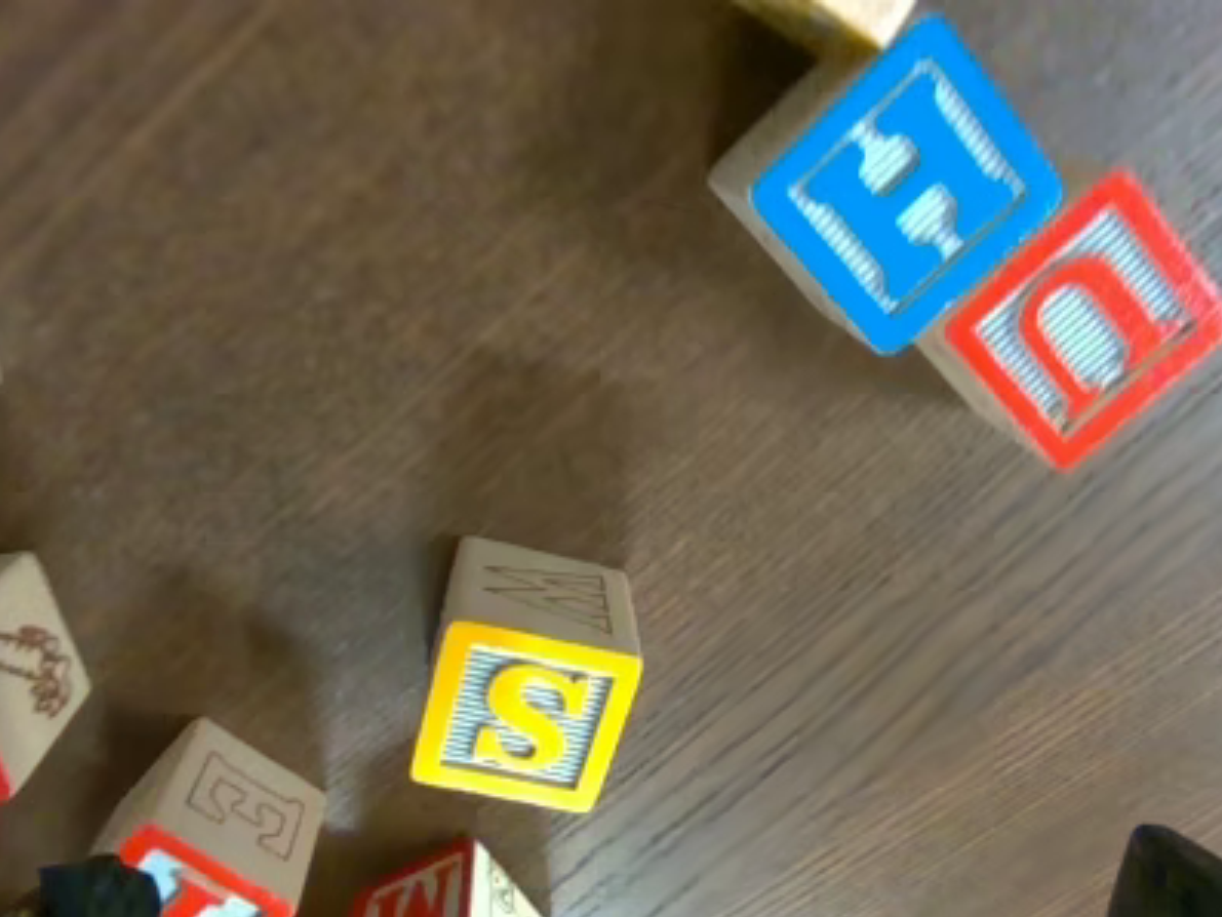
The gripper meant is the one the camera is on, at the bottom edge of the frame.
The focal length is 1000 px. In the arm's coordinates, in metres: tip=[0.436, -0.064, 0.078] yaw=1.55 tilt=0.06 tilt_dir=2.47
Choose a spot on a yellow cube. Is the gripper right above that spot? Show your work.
Yellow cube: at (534, 681)
Spot straight below the gripper: (580, 602)
Offset right in the image: about -0.007 m
Offset up in the image: about -0.010 m
Image right, in the arm's axes = (cos(yaw), sin(yaw)) = (cos(1.55), sin(1.55)) = (0.021, 1.000)
Image up, in the arm's axes = (-sin(yaw), cos(yaw)) = (-1.000, 0.021)
Move = offset right * image right + offset up * image up = -0.007 * (0.021, 1.000) + (-0.010) * (-1.000, 0.021) = (0.010, -0.007) m
Goal = tip + move = (0.436, -0.064) + (0.010, -0.007) = (0.446, -0.071) m
Length of the move = sqrt(0.010^2 + (-0.007)^2) = 0.012 m
Lined up (within 0.02 m)? 0.012 < 0.02, so yes
